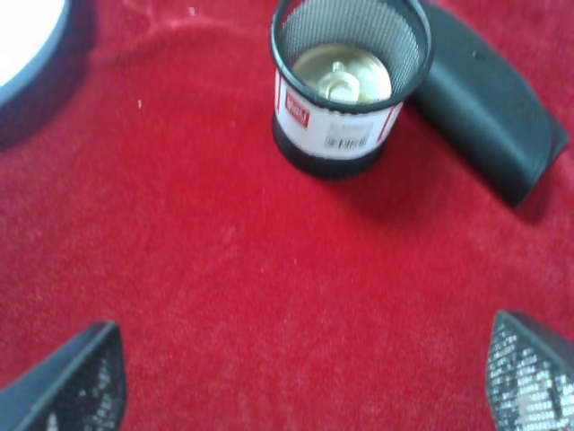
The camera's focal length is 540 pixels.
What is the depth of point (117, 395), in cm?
11.2
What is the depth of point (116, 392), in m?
0.111
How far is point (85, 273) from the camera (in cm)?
34.1
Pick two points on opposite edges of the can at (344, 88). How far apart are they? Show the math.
Physical size ≈ 8.0 cm
Edge pixels: (275, 88), (414, 88)
Apparent size = 414 - 275 = 139 px
